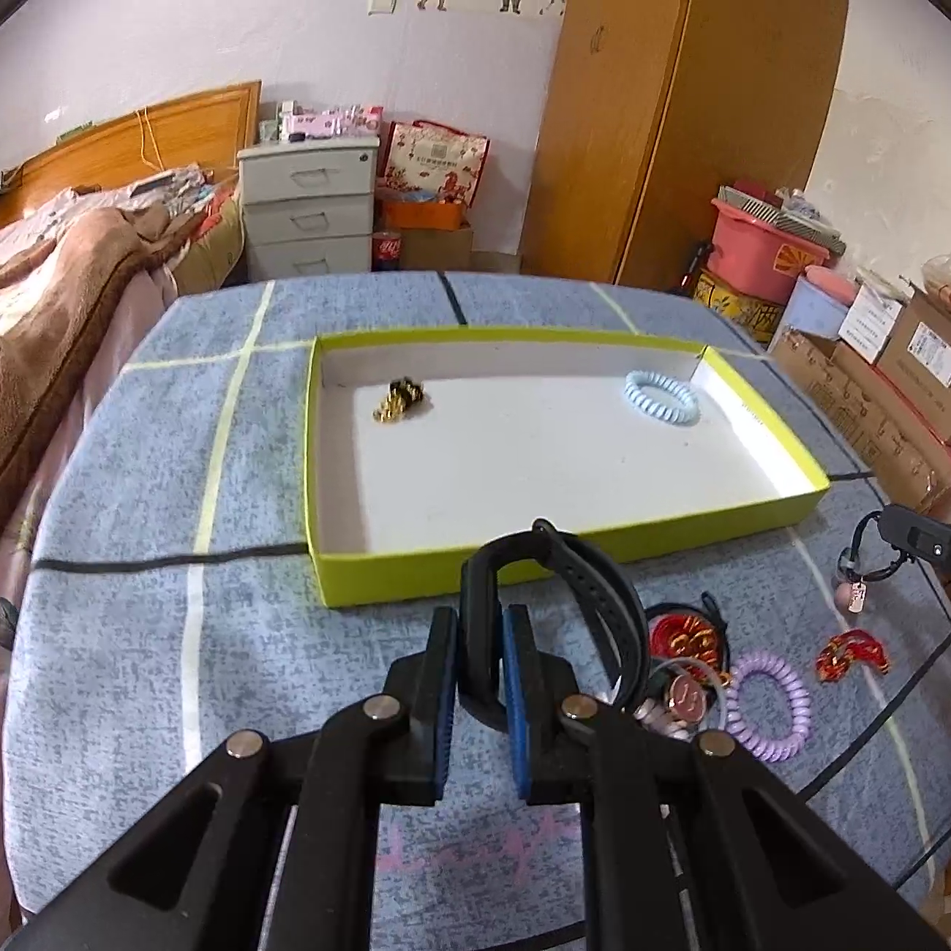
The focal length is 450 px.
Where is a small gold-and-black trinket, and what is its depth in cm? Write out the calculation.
Location: (401, 399)
Edges: (373, 417), (418, 384)
Size in the image = sqrt((418 - 373)**2 + (417 - 384)**2) = 56 px
Actual size ~ 3.0 cm
Distance from the camera = focal length * actual size / size in the image = 450 * 3.0 / 56 = 24.1 cm
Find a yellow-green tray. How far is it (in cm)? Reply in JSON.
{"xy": [557, 470], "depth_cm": 22.5}
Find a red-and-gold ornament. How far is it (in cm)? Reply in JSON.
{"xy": [686, 638], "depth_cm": 16.0}
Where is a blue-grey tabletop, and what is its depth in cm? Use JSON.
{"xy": [119, 659], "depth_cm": 12.3}
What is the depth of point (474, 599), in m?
0.12
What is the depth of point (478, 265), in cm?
168.8
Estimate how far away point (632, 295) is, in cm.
41.9
